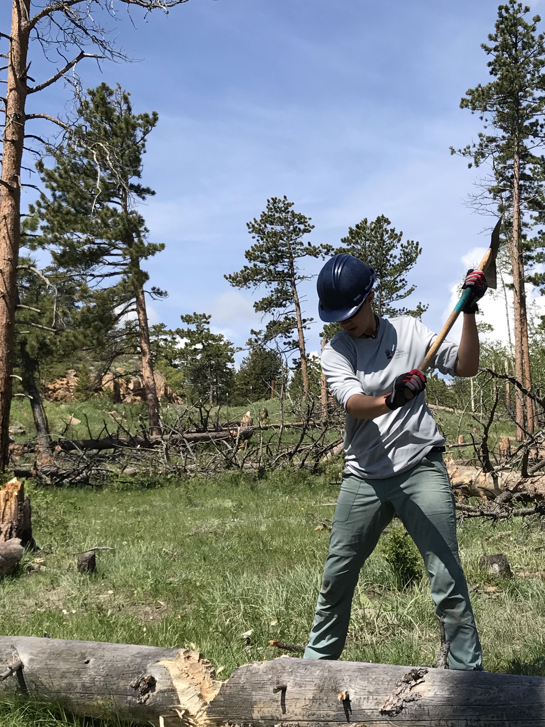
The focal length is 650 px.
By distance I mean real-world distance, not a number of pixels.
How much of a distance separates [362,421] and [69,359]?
18.3 metres

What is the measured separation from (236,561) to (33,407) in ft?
47.8

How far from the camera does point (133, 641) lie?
4.32 meters

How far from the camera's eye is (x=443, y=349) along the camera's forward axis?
3.30 meters

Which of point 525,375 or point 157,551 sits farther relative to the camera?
point 525,375

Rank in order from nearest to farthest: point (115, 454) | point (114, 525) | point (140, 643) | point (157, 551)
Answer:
point (140, 643)
point (157, 551)
point (114, 525)
point (115, 454)

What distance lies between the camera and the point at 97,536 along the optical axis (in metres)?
8.57

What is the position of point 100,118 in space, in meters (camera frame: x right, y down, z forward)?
(-5.32, -7.59, 20.22)

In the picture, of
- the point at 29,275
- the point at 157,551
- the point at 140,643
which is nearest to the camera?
the point at 140,643

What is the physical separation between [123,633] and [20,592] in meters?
2.20

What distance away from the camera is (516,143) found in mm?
23081

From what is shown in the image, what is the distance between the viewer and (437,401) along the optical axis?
964 inches

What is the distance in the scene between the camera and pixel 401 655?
11.8 ft

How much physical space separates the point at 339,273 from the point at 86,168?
60.2 feet

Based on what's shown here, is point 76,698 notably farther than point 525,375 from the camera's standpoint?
No

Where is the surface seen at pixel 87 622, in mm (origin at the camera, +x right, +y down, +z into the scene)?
(-1361, 1901, 4773)

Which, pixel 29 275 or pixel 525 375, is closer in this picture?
pixel 29 275

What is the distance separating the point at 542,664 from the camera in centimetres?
347

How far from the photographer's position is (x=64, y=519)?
30.9ft

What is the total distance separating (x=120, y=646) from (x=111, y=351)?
2010 cm

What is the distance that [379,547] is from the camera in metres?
6.47

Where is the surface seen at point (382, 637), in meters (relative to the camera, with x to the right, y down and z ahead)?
(0.69, 1.73, 4.05)

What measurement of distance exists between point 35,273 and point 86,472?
15.8 feet
